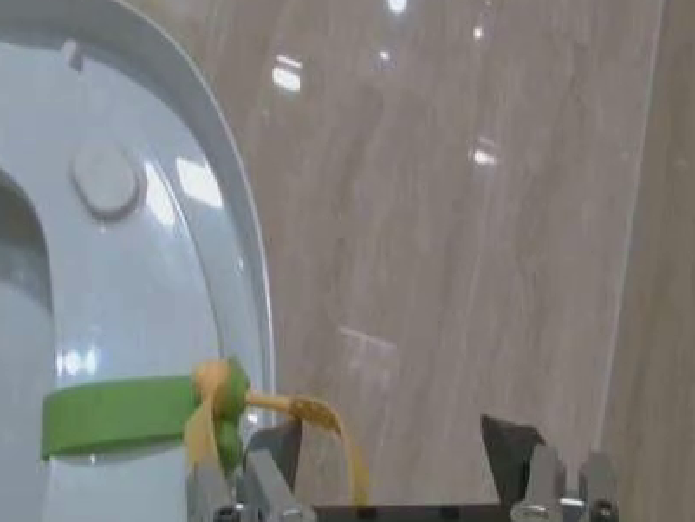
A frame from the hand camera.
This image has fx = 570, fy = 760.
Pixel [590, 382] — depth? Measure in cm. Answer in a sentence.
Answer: The distance between the lens and pixel [590, 382] is 57.5 centimeters.
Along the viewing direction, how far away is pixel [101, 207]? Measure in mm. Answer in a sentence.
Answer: Seen from the camera, pixel [101, 207] lies at a depth of 282 millimeters.
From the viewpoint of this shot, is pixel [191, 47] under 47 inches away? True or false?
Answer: true
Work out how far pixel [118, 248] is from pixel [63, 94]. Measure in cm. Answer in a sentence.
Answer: The real-world distance between pixel [118, 248] and pixel [63, 94] is approximately 8.7 centimeters.
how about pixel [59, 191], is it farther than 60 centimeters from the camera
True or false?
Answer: false
